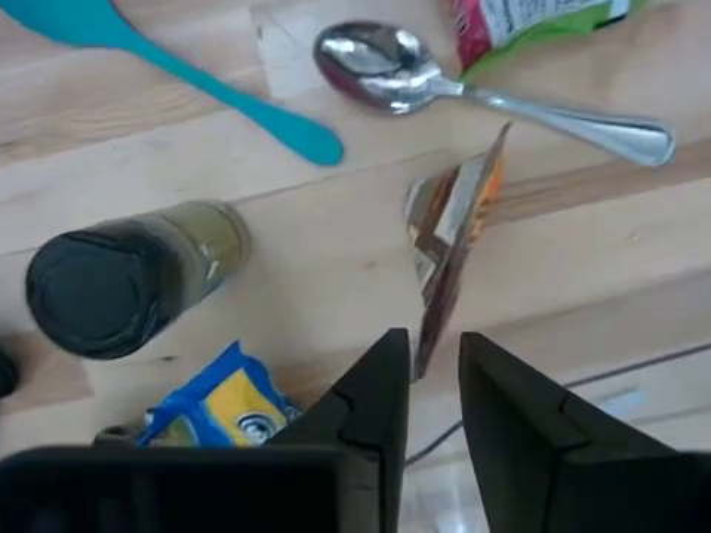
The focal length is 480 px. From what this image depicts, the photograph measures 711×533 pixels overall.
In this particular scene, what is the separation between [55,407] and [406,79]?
0.273 meters

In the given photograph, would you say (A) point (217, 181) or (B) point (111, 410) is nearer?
(A) point (217, 181)

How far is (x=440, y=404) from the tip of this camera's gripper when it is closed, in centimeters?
18.1

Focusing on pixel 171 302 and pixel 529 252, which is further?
pixel 529 252

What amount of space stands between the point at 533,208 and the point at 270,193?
0.138 meters

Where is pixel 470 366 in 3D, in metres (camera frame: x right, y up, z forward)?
(0.022, -0.019, 0.090)

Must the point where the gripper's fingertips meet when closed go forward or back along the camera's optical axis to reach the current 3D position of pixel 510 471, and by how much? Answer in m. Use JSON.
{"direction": "back", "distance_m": 0.036}

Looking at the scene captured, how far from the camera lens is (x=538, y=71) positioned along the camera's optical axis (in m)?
0.231

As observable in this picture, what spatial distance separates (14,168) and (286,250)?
0.148 m

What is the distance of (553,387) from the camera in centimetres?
7.3

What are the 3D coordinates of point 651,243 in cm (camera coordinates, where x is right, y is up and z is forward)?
(15.8, 1.2, 24.4)

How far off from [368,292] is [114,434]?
0.158m

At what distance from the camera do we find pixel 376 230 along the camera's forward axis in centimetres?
25.5

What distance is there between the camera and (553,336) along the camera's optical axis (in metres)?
0.261

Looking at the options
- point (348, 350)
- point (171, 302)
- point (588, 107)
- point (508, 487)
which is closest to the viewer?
point (508, 487)

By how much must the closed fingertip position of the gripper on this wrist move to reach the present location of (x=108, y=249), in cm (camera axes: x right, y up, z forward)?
(-9.8, 2.5, 5.2)

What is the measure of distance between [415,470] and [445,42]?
238 mm

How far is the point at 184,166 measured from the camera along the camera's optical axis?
25.7cm

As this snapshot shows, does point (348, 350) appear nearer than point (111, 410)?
Yes

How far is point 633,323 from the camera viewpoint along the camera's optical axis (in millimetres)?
255

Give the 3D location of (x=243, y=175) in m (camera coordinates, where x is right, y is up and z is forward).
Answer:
(-0.057, 0.047, 0.255)

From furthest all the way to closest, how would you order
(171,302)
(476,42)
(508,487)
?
(476,42), (171,302), (508,487)

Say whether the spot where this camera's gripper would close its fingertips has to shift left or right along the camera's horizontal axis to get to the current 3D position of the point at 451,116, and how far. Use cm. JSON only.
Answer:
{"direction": "right", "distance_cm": 2.9}

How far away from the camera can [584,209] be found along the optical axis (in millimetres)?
244

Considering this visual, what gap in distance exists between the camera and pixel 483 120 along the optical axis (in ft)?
0.782

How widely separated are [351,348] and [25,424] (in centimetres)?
20.2

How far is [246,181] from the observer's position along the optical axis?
0.256 meters
